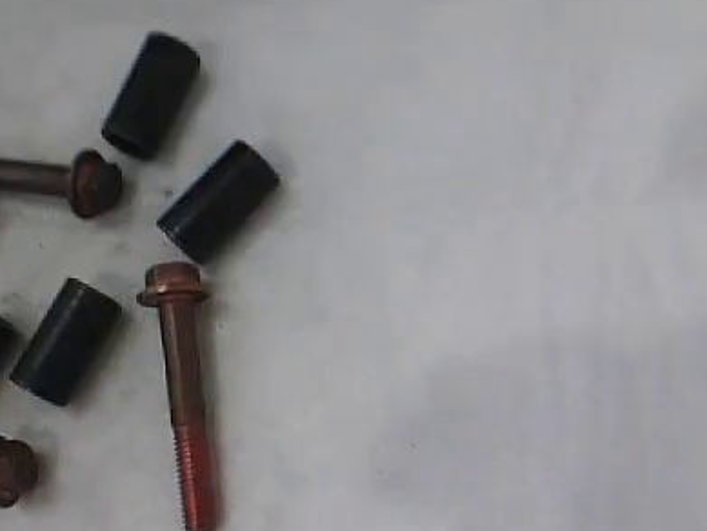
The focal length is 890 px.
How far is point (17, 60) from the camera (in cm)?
27.8
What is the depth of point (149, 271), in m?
0.248
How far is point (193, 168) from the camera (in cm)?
26.1
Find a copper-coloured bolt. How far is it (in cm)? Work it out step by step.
Position in the image: (175, 290)
Edge pixels: (172, 262), (183, 524)
Apparent span = √((183 − 172)² + (524 − 262)²) = 262 px
Actual span ≈ 7.1 cm
Distance from the camera = focal length × actual span / apparent span = 890 × 7.1 / 262 = 24.1 cm
